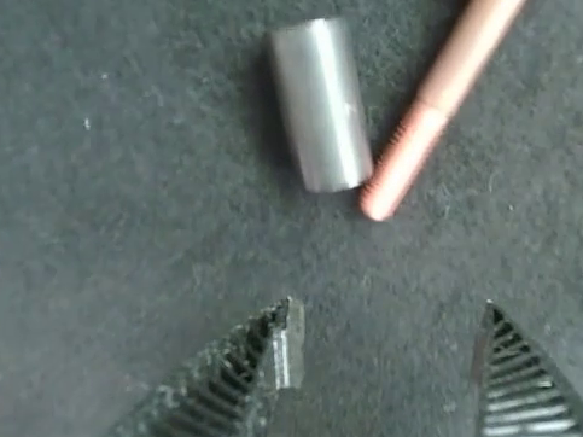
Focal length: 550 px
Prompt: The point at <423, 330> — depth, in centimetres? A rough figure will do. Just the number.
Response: 16

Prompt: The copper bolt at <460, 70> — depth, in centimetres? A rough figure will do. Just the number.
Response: 13

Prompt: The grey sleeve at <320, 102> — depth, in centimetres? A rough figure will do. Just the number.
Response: 13

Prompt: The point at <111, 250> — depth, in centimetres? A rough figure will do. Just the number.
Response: 15

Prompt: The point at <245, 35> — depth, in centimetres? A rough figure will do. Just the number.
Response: 13

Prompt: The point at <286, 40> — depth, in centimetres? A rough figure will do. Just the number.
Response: 12

